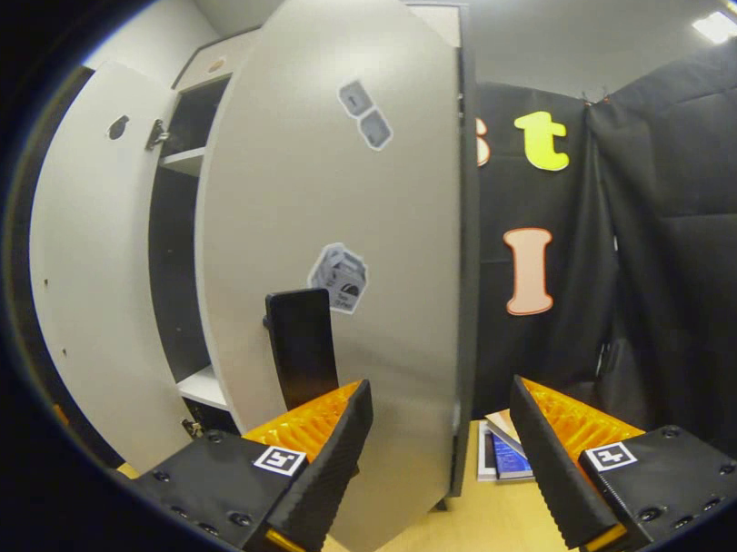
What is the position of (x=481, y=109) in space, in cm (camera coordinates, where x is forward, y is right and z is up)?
(77.4, 34.6, 64.6)

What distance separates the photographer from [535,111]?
75.8 centimetres

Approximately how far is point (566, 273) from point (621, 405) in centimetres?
58.0

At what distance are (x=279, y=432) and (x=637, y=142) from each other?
1.070m

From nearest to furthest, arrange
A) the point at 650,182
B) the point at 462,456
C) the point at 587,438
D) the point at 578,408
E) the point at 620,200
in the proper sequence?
the point at 587,438 < the point at 578,408 < the point at 462,456 < the point at 650,182 < the point at 620,200

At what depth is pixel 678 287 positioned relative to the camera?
0.414 m

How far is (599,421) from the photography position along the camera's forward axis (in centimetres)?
7.2

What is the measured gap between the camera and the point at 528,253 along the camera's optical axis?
786mm

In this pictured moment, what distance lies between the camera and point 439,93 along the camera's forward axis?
25.2 centimetres

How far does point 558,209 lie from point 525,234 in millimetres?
171

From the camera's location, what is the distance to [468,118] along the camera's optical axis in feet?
0.875

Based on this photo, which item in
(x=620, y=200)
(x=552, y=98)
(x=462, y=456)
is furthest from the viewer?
(x=552, y=98)

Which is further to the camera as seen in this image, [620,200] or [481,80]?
[481,80]

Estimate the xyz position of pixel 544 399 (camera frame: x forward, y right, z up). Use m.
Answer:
(0.102, 0.076, -0.066)

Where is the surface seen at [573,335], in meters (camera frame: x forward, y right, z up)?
(0.779, 0.678, -0.245)

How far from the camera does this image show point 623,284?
25.89 inches

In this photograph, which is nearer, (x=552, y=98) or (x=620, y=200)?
(x=620, y=200)

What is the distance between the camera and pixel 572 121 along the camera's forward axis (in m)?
0.742

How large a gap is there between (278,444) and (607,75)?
153.7 cm

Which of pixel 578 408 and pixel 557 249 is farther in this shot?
pixel 557 249

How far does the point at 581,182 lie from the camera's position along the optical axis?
0.758 metres

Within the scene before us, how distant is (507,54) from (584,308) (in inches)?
47.78

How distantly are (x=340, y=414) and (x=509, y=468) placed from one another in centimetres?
61.7
